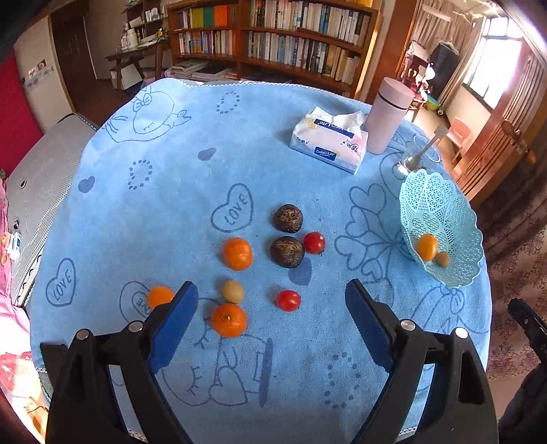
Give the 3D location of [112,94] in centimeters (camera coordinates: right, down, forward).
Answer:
(-219.8, -182.0, 184.5)

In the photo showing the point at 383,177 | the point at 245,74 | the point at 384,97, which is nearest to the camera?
the point at 384,97

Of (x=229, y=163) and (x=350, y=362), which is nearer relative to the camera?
(x=350, y=362)

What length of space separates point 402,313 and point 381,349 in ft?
0.784

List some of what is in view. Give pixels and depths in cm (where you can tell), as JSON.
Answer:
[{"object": "small orange fruit", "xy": [159, 296], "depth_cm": 20.5}, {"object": "tan fruit", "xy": [232, 291], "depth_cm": 22.5}, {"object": "pink tumbler", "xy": [388, 116], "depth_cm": 30.1}, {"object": "bookshelf", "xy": [274, 38]}, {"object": "tissue pack", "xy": [328, 140], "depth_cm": 32.0}, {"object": "spoon", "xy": [415, 157], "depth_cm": 32.6}]

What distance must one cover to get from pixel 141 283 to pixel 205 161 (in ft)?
0.715

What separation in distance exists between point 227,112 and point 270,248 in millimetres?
315

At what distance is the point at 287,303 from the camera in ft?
0.735

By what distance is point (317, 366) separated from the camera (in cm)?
20.5

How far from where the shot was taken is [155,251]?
0.256 m

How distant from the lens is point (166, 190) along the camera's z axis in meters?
0.300

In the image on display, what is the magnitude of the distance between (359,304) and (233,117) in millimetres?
418

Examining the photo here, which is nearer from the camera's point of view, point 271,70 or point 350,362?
point 350,362

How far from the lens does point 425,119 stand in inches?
91.66

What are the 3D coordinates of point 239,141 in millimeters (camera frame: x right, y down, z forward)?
(-58, -153, 359)

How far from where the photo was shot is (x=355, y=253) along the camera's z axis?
0.915 ft

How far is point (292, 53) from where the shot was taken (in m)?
0.972

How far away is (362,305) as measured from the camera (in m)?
0.088
